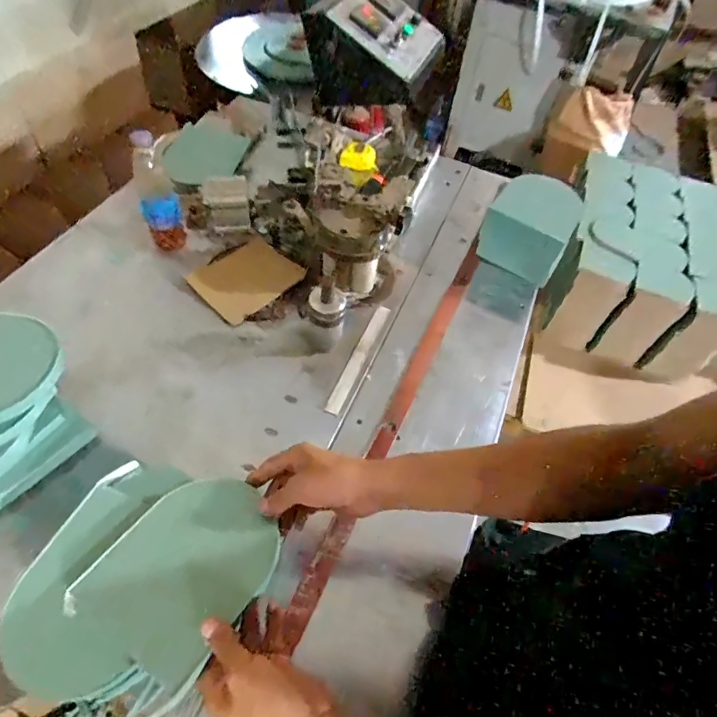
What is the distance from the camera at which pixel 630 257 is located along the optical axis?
4.955 feet

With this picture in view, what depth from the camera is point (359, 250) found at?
0.763 metres

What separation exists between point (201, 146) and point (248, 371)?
0.640 meters

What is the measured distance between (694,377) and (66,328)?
181.5 cm

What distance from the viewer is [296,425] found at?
68.5 centimetres

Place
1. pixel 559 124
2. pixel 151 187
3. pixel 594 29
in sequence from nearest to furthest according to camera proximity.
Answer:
pixel 151 187 → pixel 594 29 → pixel 559 124

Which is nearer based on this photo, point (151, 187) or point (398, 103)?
point (151, 187)

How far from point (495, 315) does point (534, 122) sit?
192.5cm

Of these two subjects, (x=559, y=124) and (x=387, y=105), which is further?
(x=559, y=124)

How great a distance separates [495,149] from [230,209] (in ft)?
7.112

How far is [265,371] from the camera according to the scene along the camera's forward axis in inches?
28.89

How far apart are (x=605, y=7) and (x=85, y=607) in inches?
98.11

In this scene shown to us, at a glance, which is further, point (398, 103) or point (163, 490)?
point (398, 103)

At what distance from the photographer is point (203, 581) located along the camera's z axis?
45.4 centimetres

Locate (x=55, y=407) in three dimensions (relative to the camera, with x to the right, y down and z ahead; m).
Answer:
(-0.381, 0.062, 0.603)

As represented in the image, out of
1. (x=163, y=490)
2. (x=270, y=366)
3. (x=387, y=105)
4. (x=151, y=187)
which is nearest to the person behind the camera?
(x=163, y=490)

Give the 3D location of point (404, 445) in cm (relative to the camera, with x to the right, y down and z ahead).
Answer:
(6.6, 12.5, 69.1)

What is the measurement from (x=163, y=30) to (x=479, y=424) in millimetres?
1340

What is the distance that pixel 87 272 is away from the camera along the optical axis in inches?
31.80

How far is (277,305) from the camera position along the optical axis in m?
0.809

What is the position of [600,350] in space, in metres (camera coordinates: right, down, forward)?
(0.830, -0.028, 1.651)

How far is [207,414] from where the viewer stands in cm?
68.7

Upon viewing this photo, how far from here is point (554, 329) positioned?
5.384 ft
